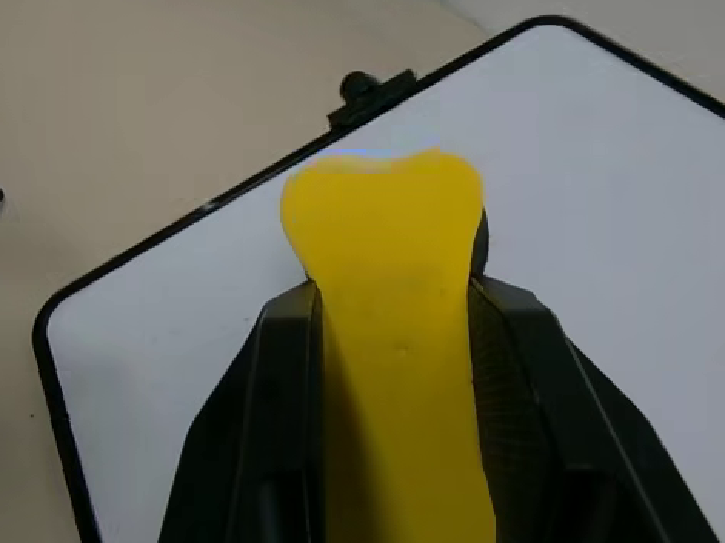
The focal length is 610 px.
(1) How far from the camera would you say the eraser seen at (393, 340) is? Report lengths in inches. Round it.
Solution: 4 inches.
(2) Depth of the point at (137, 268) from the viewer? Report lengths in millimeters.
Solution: 198 millimeters.
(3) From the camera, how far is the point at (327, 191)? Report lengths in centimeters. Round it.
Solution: 11 centimeters.
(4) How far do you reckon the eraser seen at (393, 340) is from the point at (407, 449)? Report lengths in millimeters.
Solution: 16 millimeters.
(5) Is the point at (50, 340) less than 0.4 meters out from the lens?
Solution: Yes.
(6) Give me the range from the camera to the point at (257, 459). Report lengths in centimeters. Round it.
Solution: 6 centimeters.
